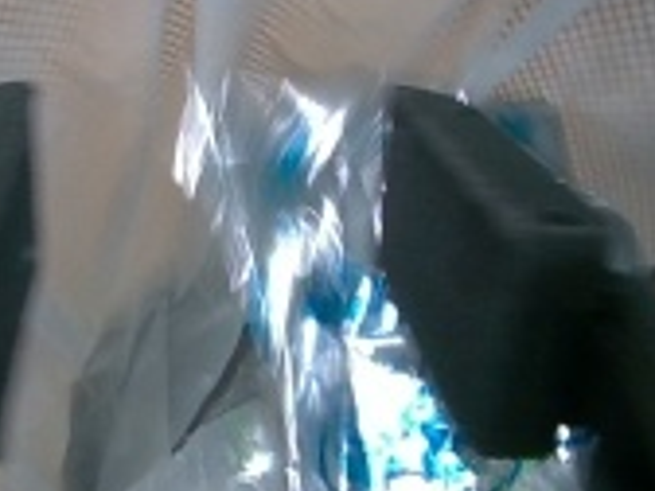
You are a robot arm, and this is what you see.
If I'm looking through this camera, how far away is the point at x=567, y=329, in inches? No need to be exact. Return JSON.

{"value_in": 3}

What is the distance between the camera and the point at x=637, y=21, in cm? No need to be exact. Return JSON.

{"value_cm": 18}

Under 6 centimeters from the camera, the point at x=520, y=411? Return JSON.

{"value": false}

